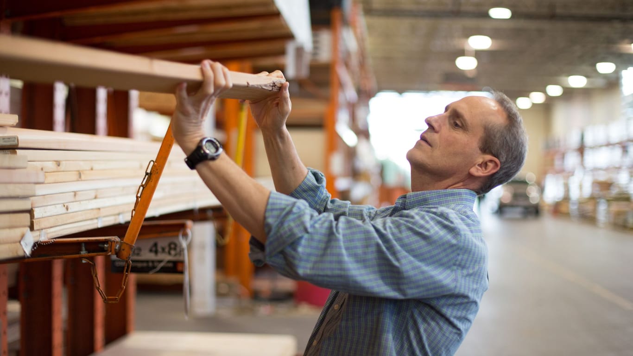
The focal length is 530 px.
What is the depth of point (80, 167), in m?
1.58
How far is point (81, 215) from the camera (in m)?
1.54
